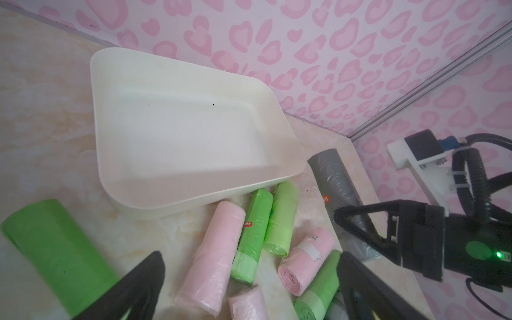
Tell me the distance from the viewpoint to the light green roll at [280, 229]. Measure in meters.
0.316 m
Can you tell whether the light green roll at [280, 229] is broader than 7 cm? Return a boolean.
false
